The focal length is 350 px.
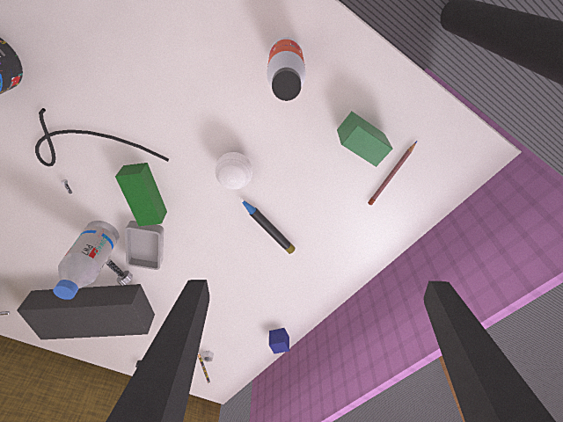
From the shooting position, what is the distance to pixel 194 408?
1014mm

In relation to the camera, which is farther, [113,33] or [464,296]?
[464,296]

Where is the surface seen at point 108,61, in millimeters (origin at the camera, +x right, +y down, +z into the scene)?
(-231, -199, 474)

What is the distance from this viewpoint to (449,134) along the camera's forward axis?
53.2cm

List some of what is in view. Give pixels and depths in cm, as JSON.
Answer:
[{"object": "ball", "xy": [233, 170], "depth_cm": 51.0}, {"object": "block", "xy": [363, 139], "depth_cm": 48.0}, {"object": "pencil", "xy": [391, 174], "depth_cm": 56.3}, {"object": "marker", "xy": [269, 227], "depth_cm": 61.8}, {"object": "bottle", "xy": [286, 69], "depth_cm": 35.3}]

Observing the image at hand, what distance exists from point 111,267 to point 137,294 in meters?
0.079

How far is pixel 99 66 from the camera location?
477mm

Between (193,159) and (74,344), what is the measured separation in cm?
61.5

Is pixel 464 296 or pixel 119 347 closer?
pixel 464 296

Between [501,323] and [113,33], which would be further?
[501,323]

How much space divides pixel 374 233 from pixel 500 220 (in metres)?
0.226

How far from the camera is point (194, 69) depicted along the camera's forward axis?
47.9 centimetres

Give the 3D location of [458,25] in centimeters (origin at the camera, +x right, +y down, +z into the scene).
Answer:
(46.6, -48.9, 93.2)

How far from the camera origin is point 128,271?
69.8cm

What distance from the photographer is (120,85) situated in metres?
0.492

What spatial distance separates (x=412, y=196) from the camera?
1.960 feet

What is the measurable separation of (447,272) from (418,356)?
168 millimetres

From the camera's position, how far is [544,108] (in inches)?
47.31
